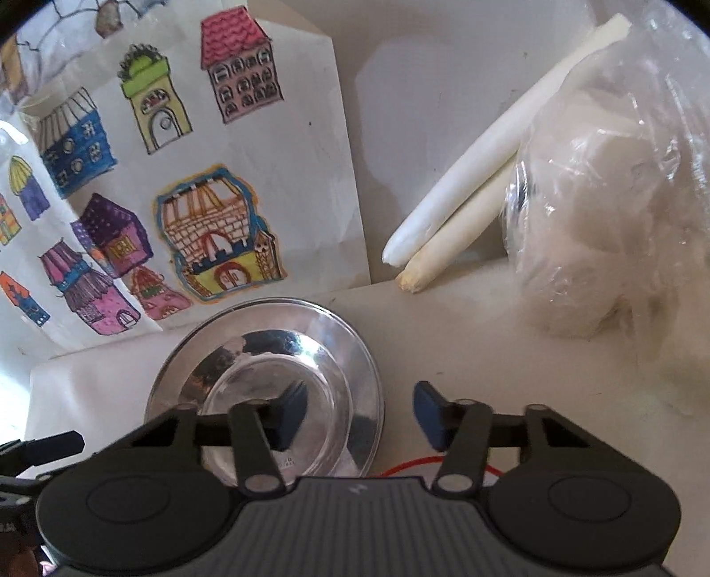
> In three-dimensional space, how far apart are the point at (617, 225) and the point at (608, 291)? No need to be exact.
About 4 centimeters
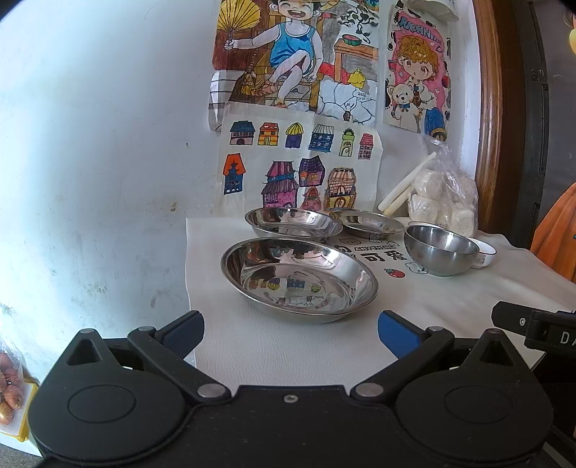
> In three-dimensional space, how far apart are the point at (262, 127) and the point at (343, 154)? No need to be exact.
About 19 centimeters
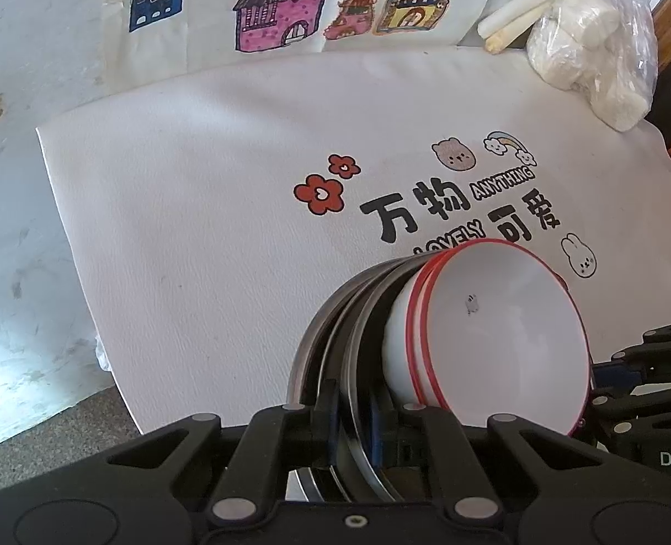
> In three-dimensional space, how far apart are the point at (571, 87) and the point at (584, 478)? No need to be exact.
About 55 centimeters
